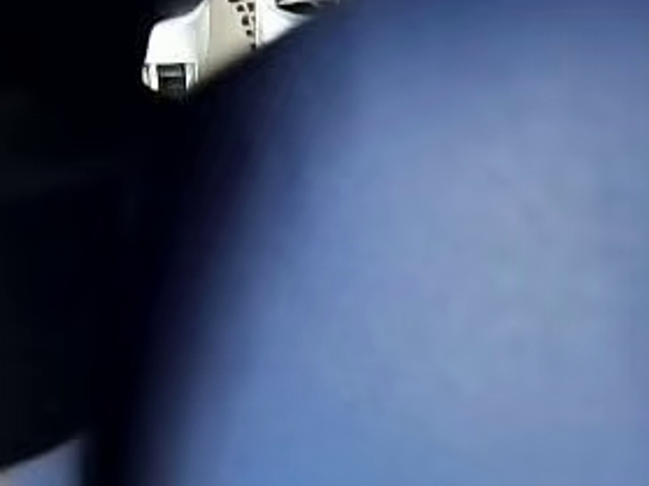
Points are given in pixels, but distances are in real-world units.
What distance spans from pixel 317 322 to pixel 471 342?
0.01 m

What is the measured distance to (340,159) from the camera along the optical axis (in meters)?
0.07

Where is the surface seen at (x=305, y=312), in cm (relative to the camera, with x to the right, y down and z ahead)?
(-0.2, 0.7, 6.8)

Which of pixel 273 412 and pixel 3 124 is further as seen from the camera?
pixel 273 412

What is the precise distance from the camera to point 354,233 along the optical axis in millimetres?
67

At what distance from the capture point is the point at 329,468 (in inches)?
2.72

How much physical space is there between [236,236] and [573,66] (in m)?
0.03

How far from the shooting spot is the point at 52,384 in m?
0.06

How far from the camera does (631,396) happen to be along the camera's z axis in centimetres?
6.2

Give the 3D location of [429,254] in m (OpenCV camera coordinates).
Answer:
(0.009, 0.001, 0.065)

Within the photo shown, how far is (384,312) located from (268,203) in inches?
0.58

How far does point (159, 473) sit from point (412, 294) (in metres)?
0.03

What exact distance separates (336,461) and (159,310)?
0.02 metres

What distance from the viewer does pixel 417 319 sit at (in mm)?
66

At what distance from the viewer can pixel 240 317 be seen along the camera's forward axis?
69 millimetres

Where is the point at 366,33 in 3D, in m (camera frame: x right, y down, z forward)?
(0.003, -0.018, 0.065)

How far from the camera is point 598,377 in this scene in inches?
2.47

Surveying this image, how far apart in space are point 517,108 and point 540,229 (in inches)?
0.40

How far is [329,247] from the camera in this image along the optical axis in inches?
2.65
